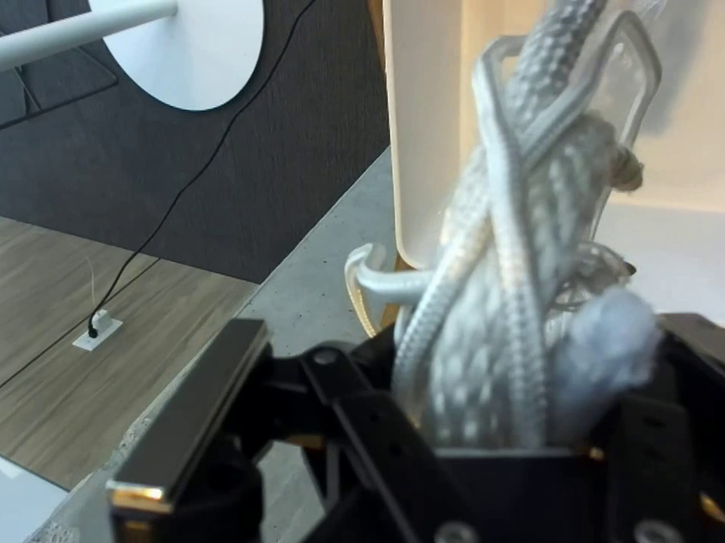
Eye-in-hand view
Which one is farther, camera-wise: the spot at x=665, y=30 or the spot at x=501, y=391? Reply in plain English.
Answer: When the spot at x=665, y=30 and the spot at x=501, y=391 are compared by camera distance, the farther is the spot at x=665, y=30.
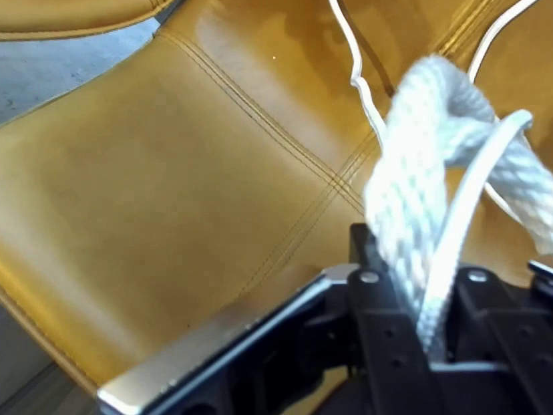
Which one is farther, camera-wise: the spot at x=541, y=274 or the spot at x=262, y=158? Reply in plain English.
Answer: When the spot at x=541, y=274 and the spot at x=262, y=158 are compared by camera distance, the farther is the spot at x=262, y=158.
